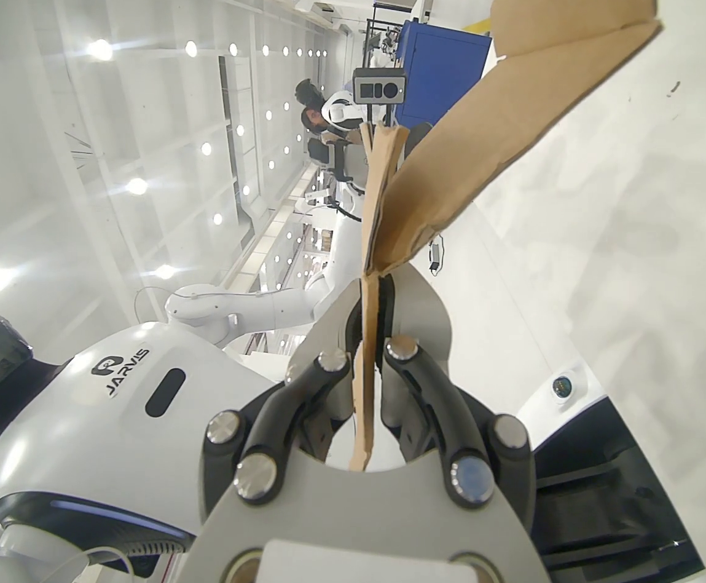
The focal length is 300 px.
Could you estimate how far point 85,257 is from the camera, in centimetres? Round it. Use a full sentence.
From the viewpoint of this photo, point 85,257 is 321 centimetres away.
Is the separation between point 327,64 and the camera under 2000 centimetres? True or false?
true
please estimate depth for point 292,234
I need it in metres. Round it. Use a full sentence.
Relative to the camera, point 292,234 sits at a depth of 6.27 metres.
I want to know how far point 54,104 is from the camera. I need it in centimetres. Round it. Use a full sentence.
Point 54,104 lies at roughly 263 centimetres from the camera.
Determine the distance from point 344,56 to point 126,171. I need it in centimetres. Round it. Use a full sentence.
From point 344,56 to point 126,171 it is 569 centimetres.
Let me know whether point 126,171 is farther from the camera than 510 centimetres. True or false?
false
